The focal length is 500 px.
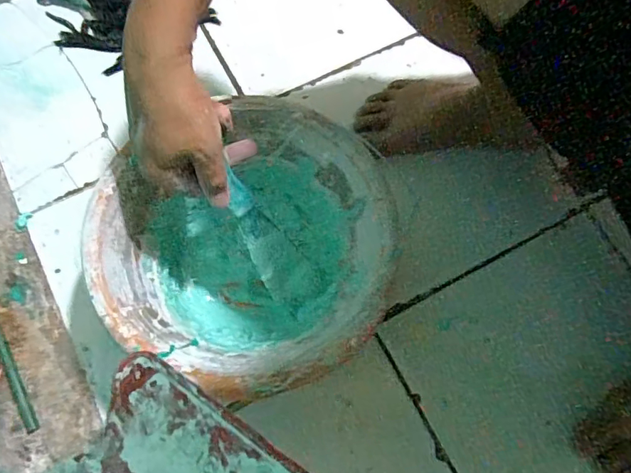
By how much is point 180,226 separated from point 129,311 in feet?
0.532

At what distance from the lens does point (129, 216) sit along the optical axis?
43.2cm

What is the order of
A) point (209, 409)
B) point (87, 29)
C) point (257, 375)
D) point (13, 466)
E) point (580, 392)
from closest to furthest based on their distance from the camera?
point (209, 409)
point (257, 375)
point (13, 466)
point (580, 392)
point (87, 29)

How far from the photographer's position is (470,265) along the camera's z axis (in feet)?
1.939

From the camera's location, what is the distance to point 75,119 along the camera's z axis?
587 mm

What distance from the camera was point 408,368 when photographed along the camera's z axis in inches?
22.95

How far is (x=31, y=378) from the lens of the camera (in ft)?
1.682

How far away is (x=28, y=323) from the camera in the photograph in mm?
526

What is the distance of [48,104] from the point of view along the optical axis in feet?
1.951

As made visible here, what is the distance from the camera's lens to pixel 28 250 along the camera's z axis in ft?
1.791

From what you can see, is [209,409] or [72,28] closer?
[209,409]

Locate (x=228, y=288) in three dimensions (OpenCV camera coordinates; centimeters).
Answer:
(-9.6, 5.7, 54.5)

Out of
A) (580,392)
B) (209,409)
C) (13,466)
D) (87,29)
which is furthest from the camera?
(87,29)

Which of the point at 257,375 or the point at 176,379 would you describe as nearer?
the point at 176,379

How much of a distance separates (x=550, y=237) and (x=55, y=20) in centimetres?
67.1

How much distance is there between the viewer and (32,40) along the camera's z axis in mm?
614

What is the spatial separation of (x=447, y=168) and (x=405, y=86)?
115 millimetres

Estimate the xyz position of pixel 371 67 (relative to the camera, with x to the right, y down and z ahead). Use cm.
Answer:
(7.2, -22.0, 64.7)

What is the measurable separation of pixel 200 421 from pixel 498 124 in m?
0.503

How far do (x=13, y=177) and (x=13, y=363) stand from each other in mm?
216

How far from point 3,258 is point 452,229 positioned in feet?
1.698

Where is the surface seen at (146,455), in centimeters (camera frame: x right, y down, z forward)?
(-7.4, 9.6, 21.8)

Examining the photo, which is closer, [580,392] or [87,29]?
[580,392]
